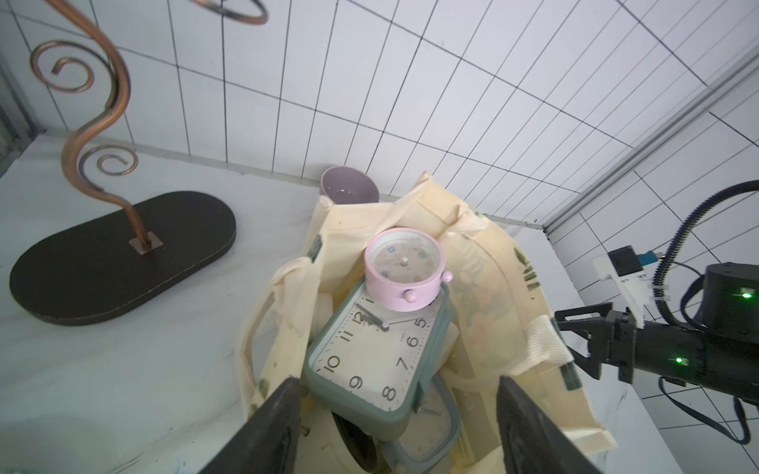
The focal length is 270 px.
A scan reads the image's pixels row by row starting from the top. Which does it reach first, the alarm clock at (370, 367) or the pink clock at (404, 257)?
the pink clock

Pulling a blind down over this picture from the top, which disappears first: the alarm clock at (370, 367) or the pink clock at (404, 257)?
the pink clock

